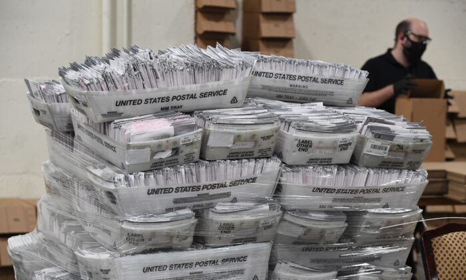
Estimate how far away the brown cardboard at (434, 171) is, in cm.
456.2
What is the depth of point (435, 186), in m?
4.58
